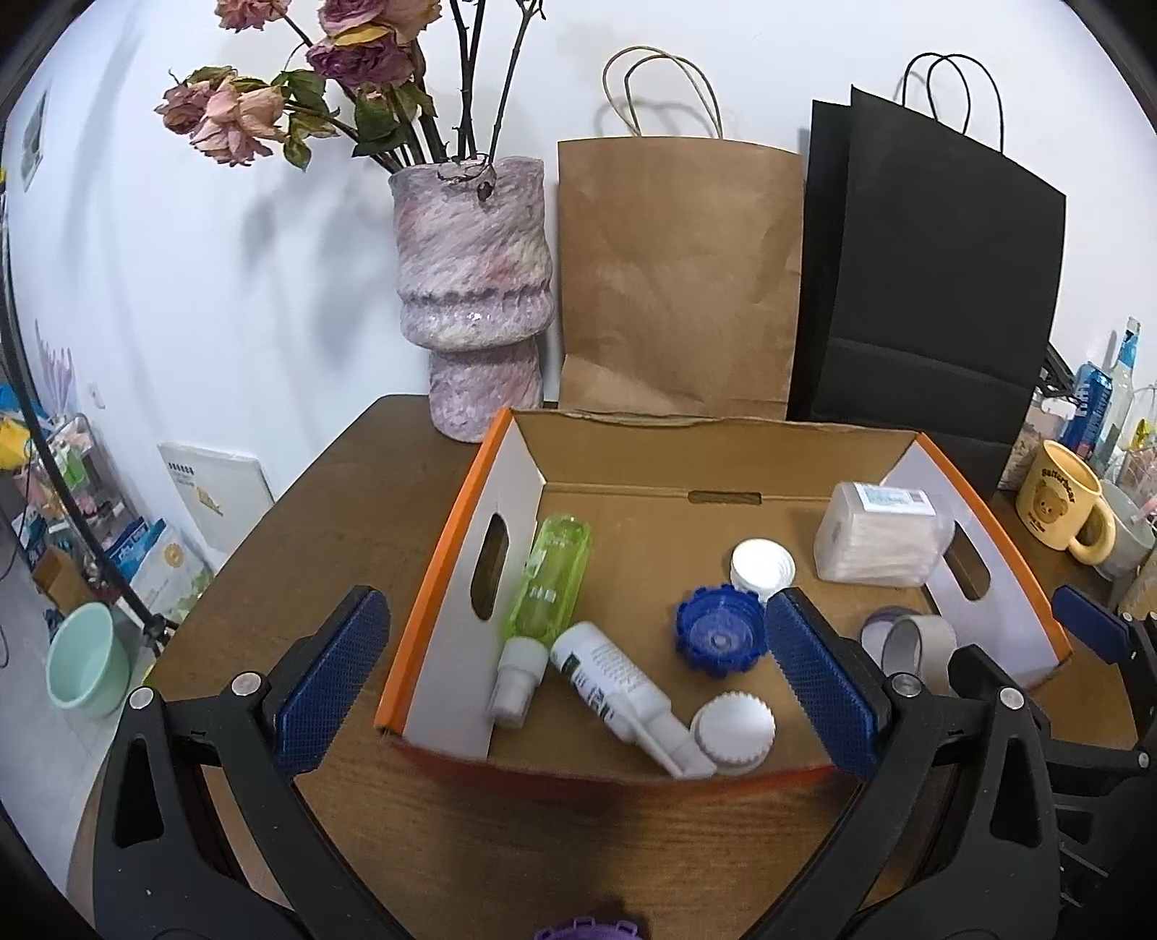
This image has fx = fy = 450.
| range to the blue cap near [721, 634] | 20.7 cm |
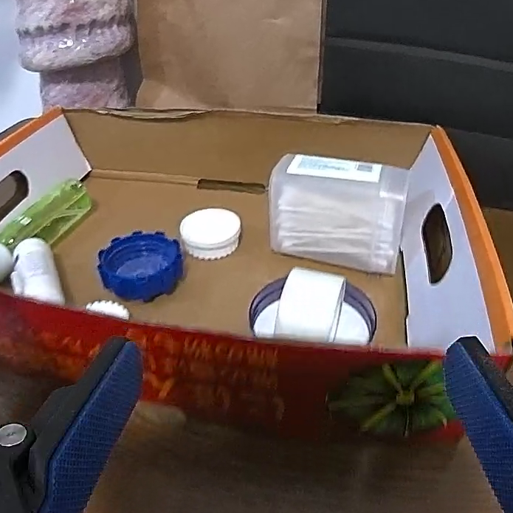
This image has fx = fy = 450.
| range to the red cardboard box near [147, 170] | 38.3 cm |
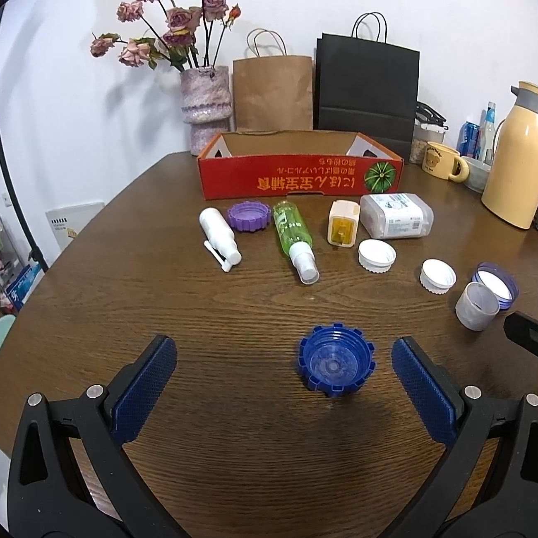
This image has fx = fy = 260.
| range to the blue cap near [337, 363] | 17.3 cm |
